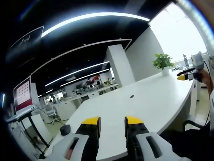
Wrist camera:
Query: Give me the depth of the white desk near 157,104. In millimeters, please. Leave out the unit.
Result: 275
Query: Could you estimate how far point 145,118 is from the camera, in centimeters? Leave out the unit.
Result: 21.6
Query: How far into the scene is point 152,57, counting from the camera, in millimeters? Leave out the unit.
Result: 2404
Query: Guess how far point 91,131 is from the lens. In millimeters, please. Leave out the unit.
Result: 67
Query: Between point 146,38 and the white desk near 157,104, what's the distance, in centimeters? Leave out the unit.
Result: 310.0
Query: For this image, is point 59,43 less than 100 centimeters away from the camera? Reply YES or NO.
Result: NO
